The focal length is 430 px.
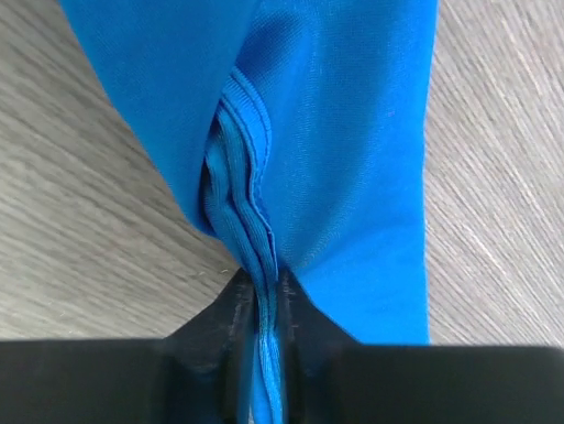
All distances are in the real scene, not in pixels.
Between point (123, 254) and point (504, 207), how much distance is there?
0.508 feet

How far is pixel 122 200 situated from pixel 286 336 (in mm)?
66

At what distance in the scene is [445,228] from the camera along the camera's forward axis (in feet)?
0.583

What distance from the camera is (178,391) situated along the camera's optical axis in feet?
0.140

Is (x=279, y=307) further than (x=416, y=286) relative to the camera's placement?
No

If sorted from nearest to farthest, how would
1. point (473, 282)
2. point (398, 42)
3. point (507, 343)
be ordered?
point (398, 42) < point (473, 282) < point (507, 343)

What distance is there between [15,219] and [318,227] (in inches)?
3.58

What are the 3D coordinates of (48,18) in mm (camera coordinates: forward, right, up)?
(102, -55, 46)

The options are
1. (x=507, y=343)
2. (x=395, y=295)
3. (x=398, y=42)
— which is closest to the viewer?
(x=398, y=42)

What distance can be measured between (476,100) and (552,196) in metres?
0.071

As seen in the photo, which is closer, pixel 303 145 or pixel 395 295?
pixel 303 145

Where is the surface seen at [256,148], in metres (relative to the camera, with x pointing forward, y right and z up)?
(0.124, -0.007, 0.018)

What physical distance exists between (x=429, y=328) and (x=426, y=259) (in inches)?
1.59

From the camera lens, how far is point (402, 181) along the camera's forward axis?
0.154m

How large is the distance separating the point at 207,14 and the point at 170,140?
33mm

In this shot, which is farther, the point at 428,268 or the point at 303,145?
the point at 428,268

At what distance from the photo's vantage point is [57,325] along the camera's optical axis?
132 mm

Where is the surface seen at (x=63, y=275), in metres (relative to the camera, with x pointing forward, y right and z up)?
(0.127, -0.066, -0.019)

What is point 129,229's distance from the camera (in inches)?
5.08

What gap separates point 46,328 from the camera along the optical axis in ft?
0.431

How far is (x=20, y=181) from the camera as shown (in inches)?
4.44

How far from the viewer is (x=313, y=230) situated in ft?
0.481

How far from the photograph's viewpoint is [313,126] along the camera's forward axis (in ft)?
0.444
